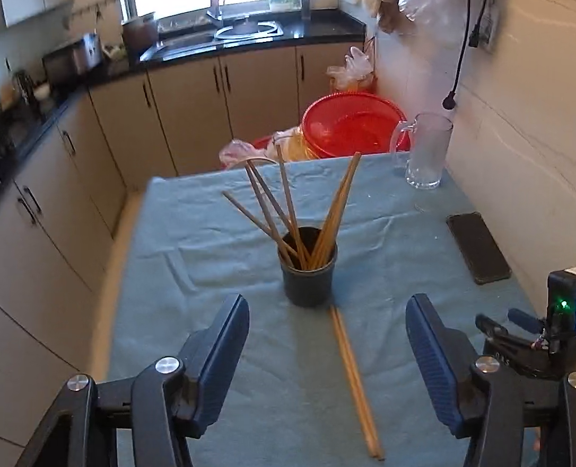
Which is nearer to us in this shot, pixel (217, 142) or pixel (358, 45)? That's pixel (358, 45).
Depth-wise, which is further back, pixel (420, 345) or pixel (507, 350)? That's pixel (507, 350).
What's the camera's distance to pixel (62, 164)? A rough figure will do. Around 1140 mm.
Depth reading at pixel (119, 217)? A rough figure will do. Its depth is about 1702 mm.
